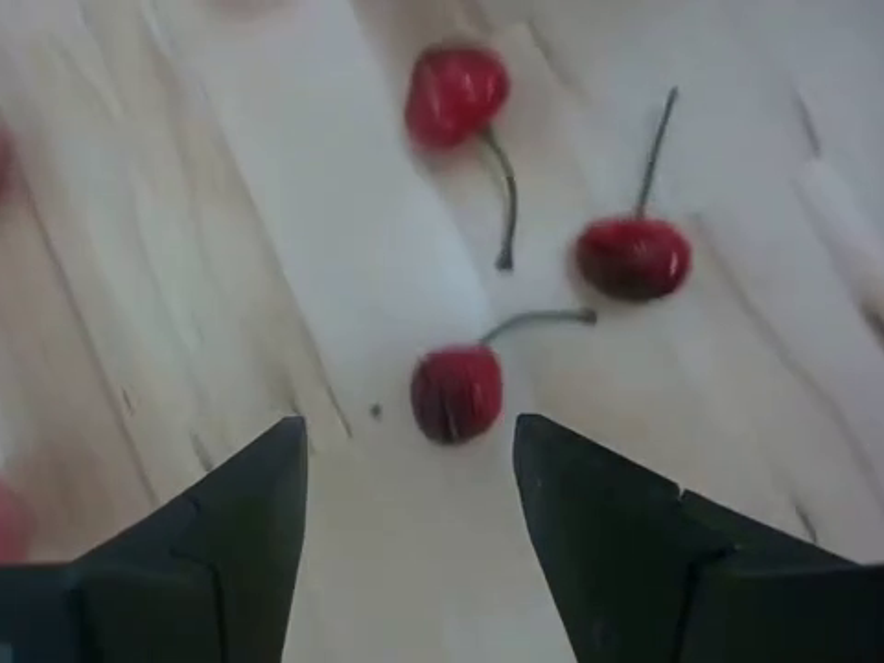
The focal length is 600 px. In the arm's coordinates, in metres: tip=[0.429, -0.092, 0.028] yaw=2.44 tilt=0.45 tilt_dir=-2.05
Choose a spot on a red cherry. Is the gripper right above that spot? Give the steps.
Red cherry: pixel (457, 371)
Spot straight below the gripper: (415, 426)
Gap right in the picture ≈ 0.010 m
Gap up in the picture ≈ 0.013 m
Picture right, in the arm's axes = (cos(yaw), sin(yaw)) = (cos(2.44), sin(2.44)) = (-0.764, 0.645)
Picture up, in the arm's axes = (-sin(yaw), cos(yaw)) = (-0.645, -0.764)
Move = gap right · picture right + gap up · picture up = 0.010 · (-0.764, 0.645) + 0.013 · (-0.645, -0.764) = (-0.016, -0.003) m
New position = tip + move = (0.429, -0.092) + (-0.016, -0.003) = (0.413, -0.095) m
Distance to move = √((-0.016)² + (-0.003)²) = 0.016 m
Lined up (within 0.02 m)? 0.016 < 0.02, so yes
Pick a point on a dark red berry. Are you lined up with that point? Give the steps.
Dark red berry: pixel (634, 251)
Spot straight below the gripper: (415, 426)
Gap right in the picture ≈ 0.048 m
Gap up in the picture ≈ 0.039 m
Picture right, in the arm's axes = (cos(yaw), sin(yaw)) = (cos(2.44), sin(2.44)) = (-0.764, 0.645)
Picture up, in the arm's axes = (-sin(yaw), cos(yaw)) = (-0.645, -0.764)
Move = gap right · picture right + gap up · picture up = 0.048 · (-0.764, 0.645) + 0.039 · (-0.645, -0.764) = (-0.062, 0.001) m
New position = tip + move = (0.429, -0.092) + (-0.062, 0.001) = (0.367, -0.091) m
Distance to move = √((-0.062)² + 0.001²) = 0.062 m
Lined up (within 0.02 m)? 0.062 ≥ 0.02, so no
